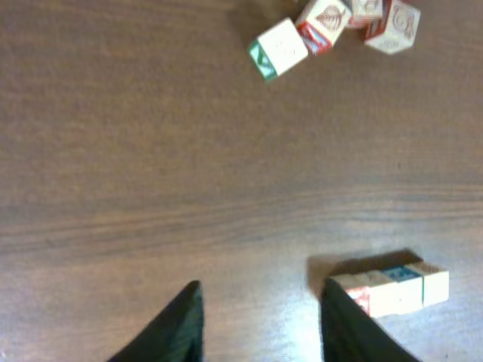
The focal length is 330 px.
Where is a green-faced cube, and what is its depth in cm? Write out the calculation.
Location: (278, 50)
Edge pixels: (255, 64), (299, 35)
Span in the image = sqrt((299 - 255)^2 + (64 - 35)^2) = 53 px
True span ≈ 3.9 cm
Distance from the camera = focal length * true span / span in the image = 330 * 3.9 / 53 = 24.3 cm
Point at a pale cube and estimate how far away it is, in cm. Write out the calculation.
Location: (391, 30)
Edge pixels: (376, 20), (415, 36)
Span in the image = sqrt((415 - 376)^2 + (36 - 20)^2) = 42 px
True span ≈ 3.5 cm
Distance from the camera = focal length * true span / span in the image = 330 * 3.5 / 42 = 27.5 cm
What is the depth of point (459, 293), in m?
0.368
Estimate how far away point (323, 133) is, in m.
0.291
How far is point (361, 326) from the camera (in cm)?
6.9
